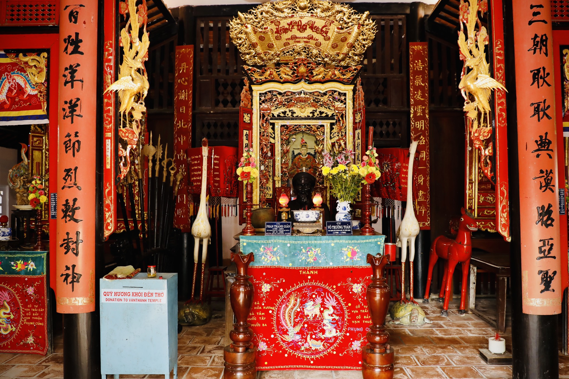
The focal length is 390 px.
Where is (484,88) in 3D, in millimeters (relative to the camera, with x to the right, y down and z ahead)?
(1607, -809, 3108)

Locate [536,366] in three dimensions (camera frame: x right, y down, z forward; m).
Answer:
(1.87, 1.31, 2.83)

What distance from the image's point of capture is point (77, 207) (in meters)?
2.99

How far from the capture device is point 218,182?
5.18m

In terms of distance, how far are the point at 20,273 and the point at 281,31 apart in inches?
163

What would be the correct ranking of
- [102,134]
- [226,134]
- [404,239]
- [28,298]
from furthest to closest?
1. [226,134]
2. [404,239]
3. [28,298]
4. [102,134]

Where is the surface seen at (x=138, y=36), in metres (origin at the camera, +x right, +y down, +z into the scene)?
(-1.22, -1.27, 3.32)

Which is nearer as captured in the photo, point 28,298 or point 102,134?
point 102,134

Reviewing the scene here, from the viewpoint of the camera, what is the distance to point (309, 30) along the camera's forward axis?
5.33 meters

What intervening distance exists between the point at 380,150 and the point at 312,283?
9.14 feet

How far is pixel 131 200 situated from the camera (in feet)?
13.9

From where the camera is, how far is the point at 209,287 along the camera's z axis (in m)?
5.30

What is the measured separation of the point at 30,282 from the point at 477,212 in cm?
539

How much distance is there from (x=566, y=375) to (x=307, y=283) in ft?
7.50

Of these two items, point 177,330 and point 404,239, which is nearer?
point 177,330

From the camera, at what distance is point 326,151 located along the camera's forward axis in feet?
17.5

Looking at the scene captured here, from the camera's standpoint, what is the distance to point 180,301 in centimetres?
561

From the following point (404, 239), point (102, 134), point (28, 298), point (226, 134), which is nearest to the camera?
point (102, 134)

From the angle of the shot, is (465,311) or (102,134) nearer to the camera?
(102,134)

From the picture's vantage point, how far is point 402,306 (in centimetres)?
464

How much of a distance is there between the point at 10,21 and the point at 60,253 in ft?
6.46

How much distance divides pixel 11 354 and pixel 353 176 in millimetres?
3706

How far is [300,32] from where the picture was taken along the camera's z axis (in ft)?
17.5
